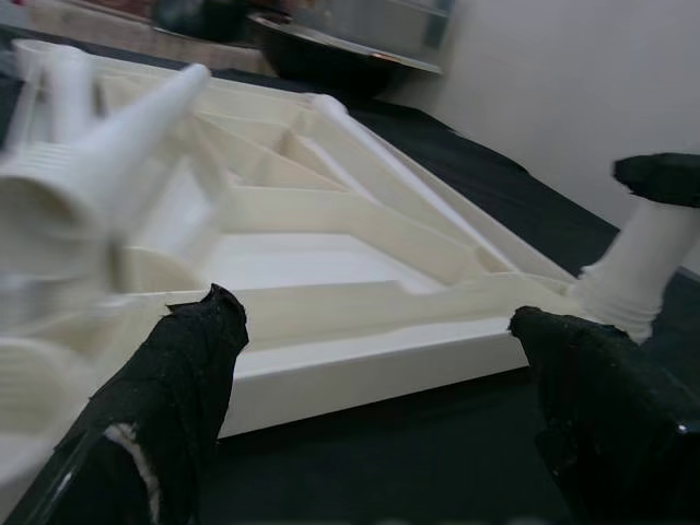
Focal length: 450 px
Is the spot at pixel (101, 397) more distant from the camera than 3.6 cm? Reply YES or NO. YES.
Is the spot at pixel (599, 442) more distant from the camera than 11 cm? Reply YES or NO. NO.
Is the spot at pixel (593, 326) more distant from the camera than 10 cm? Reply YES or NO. NO.
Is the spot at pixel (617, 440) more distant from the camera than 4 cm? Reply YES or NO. YES.
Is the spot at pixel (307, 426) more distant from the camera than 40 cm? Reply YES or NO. NO.
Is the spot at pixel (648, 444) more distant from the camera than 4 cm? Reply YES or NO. YES.
